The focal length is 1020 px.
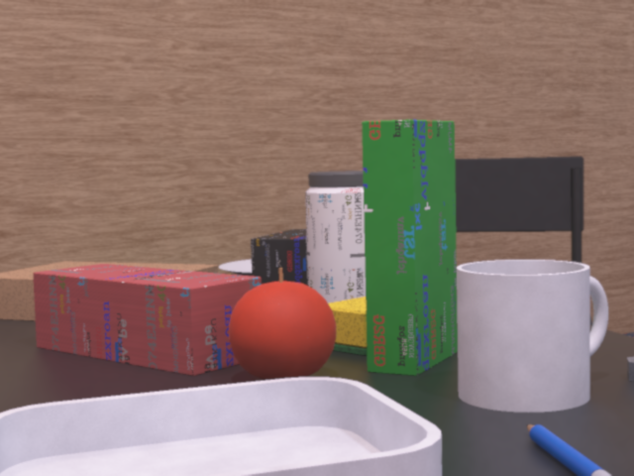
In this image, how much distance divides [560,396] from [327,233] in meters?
0.416

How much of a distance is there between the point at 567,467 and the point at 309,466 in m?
0.158

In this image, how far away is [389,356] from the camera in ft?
2.449

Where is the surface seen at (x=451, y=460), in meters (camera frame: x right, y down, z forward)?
(0.071, 0.118, 0.538)

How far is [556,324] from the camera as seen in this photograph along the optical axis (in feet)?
2.056

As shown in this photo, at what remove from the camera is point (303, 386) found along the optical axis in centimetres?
60.0

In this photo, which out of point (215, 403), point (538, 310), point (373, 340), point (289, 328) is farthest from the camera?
point (373, 340)

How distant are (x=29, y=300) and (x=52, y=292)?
180mm

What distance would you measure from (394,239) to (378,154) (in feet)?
0.206

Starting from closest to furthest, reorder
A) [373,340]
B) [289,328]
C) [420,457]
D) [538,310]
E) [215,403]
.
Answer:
1. [420,457]
2. [215,403]
3. [538,310]
4. [289,328]
5. [373,340]

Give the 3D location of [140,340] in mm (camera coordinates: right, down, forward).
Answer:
(-138, 80, 798)

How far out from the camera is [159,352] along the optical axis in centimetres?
78.3

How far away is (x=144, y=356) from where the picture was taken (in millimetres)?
796

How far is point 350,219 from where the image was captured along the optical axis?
1003mm

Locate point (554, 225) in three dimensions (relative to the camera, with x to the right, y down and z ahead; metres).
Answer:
(0.631, -0.033, 2.688)

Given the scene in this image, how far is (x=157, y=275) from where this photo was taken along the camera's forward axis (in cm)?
84.1

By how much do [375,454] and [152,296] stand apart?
371 mm

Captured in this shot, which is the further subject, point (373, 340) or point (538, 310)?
point (373, 340)

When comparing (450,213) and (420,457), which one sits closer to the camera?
(420,457)

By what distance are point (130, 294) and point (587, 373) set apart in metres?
0.357

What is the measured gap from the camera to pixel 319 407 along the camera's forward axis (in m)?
0.600

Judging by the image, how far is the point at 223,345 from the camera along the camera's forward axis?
782mm
